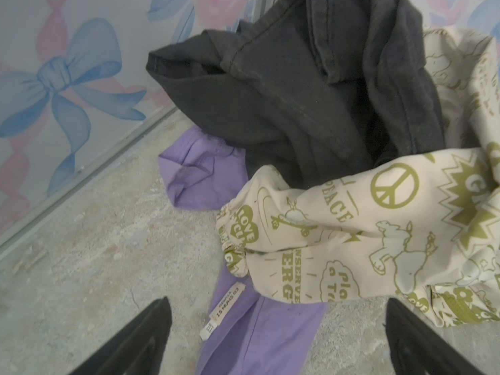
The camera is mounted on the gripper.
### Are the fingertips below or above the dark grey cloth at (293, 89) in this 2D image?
Below.

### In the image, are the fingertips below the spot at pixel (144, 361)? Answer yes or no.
No.

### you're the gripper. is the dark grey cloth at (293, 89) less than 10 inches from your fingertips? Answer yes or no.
Yes.

